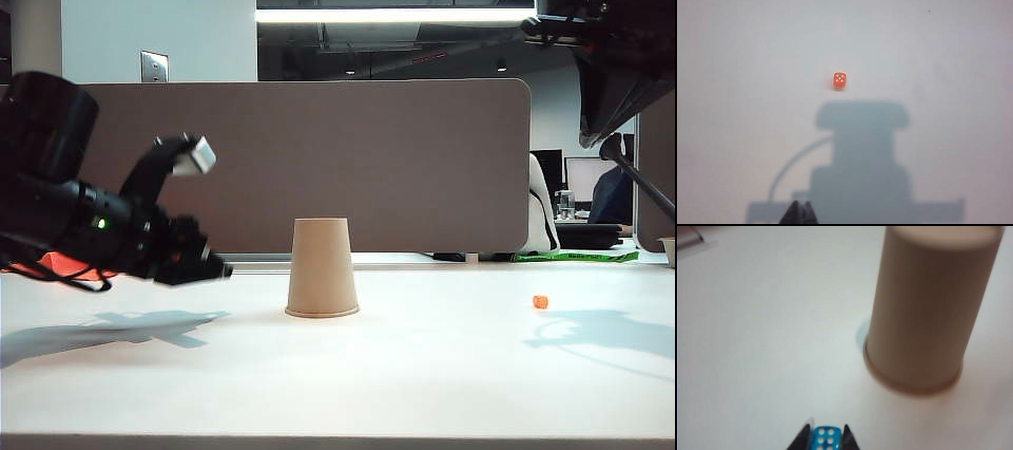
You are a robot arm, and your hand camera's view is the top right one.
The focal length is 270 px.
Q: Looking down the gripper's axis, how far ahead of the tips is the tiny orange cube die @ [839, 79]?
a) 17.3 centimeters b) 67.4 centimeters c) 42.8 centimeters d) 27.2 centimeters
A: a) 17.3 centimeters
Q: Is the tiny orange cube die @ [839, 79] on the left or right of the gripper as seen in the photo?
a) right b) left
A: a) right
